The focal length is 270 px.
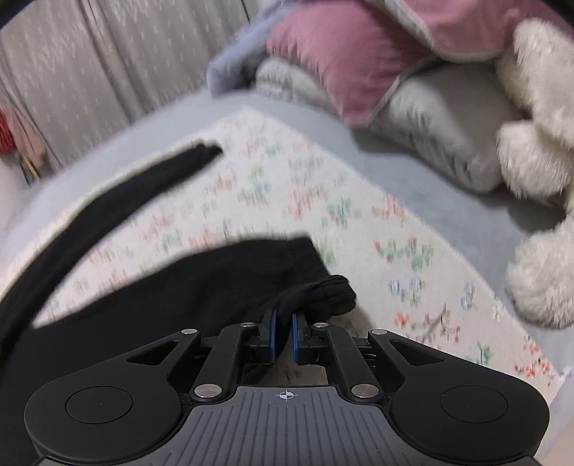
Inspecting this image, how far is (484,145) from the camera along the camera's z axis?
7.39 inches

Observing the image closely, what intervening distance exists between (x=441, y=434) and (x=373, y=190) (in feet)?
0.877

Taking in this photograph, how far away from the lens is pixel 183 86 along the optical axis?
1826 millimetres

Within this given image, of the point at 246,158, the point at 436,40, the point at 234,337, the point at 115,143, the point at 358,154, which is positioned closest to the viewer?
the point at 234,337

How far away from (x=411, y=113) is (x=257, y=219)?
0.211 metres

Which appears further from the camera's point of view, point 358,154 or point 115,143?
point 115,143

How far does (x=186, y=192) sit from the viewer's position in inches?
15.36

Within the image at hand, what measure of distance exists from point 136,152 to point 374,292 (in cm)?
77.2

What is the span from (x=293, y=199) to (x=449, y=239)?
0.571 feet

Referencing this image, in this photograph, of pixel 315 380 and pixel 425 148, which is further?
pixel 425 148

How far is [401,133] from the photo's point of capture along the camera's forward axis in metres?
0.320

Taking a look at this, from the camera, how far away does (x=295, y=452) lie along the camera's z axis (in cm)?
3.9

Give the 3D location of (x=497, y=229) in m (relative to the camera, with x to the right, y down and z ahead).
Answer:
(0.202, -0.018, 0.199)

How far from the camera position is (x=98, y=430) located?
0.035m

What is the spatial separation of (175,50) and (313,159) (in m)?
2.150

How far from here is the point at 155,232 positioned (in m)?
0.338

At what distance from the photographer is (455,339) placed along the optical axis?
153 millimetres

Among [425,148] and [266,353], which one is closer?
[266,353]

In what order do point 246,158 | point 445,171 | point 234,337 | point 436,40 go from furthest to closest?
1. point 246,158
2. point 445,171
3. point 436,40
4. point 234,337

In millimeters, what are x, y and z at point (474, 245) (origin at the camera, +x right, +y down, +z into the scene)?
(166, -3, 196)

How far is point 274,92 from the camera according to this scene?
2.090 feet

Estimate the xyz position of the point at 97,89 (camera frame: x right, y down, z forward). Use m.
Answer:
(-1.545, -1.295, 1.477)

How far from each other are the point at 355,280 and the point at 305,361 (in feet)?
0.420
